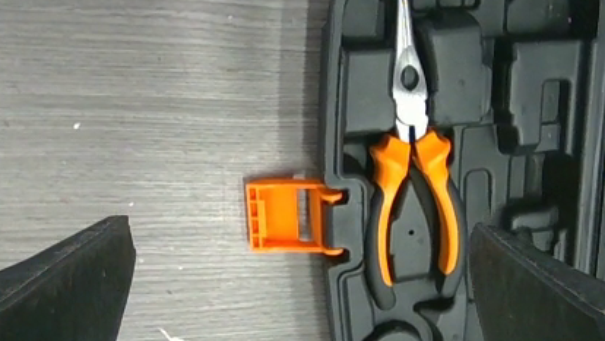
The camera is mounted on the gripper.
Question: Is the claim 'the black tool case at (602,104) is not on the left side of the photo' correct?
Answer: yes

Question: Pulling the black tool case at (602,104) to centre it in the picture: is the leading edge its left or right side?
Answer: left

